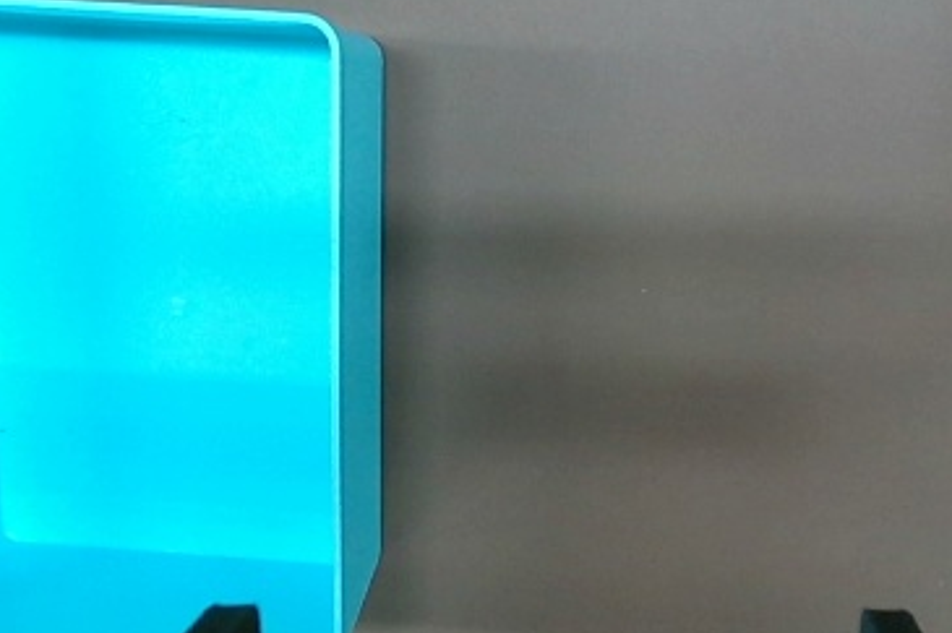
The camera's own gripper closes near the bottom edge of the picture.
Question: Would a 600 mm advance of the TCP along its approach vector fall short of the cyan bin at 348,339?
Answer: No

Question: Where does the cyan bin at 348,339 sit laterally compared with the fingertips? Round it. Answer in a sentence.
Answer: The left/right displacement of the cyan bin at 348,339 relative to the tool tip is 0.12 m to the left.

